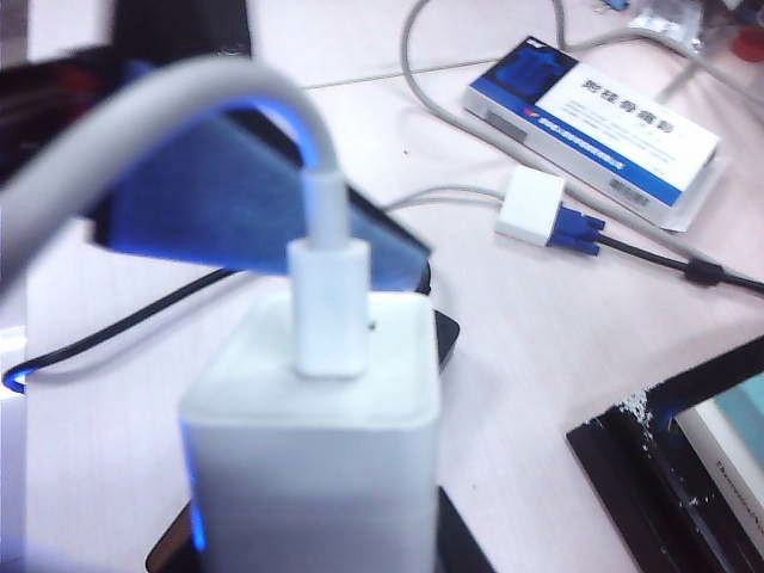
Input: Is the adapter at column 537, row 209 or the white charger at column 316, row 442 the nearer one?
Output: white charger
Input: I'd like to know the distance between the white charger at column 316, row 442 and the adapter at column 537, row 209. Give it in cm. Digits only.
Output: 36.5
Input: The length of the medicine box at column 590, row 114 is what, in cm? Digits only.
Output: 20.1
